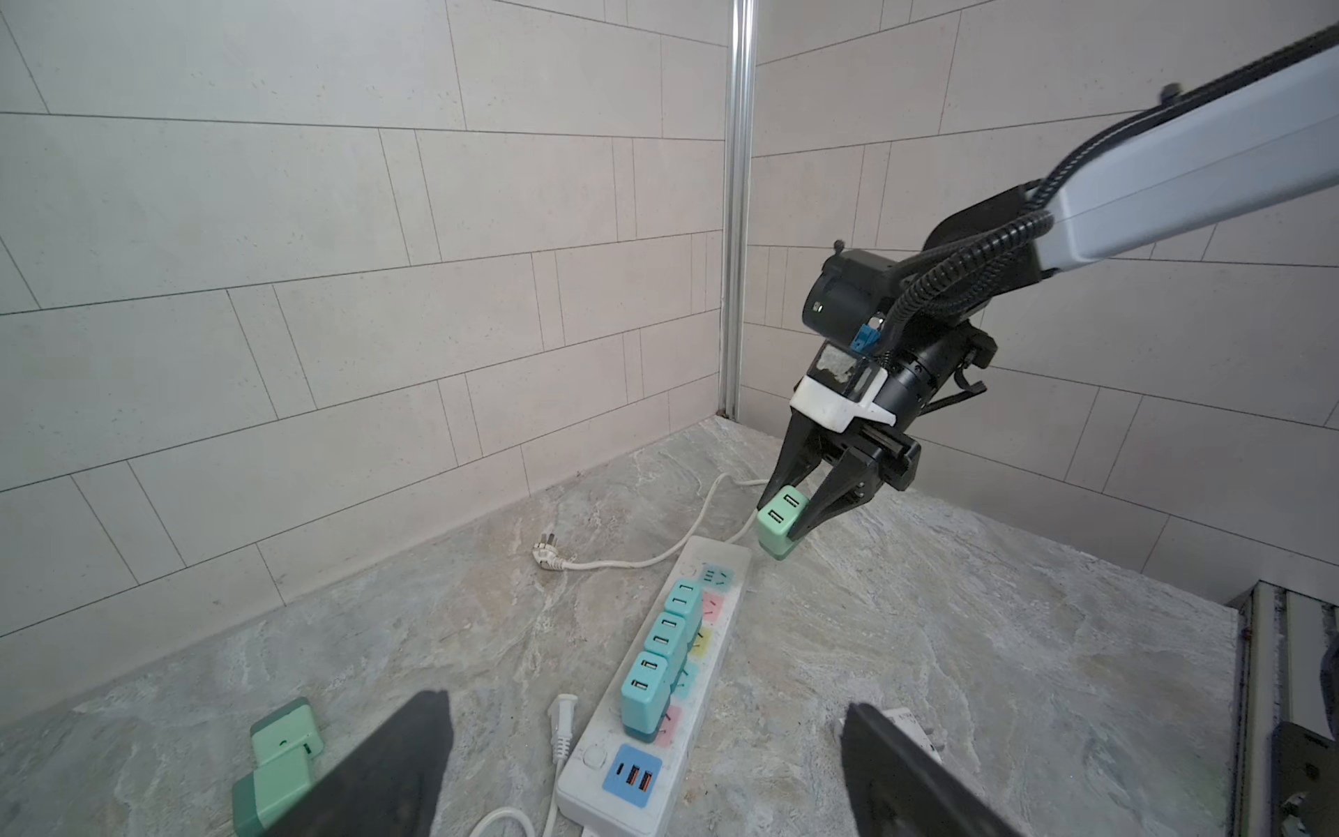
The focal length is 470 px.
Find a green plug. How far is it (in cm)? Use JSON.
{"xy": [778, 515], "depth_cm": 36.7}
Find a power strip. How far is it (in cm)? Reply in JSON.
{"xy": [621, 803], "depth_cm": 32.0}
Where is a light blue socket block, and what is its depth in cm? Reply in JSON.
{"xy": [648, 681], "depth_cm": 34.6}
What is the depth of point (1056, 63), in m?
0.505
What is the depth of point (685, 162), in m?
0.747
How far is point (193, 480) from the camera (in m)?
0.491
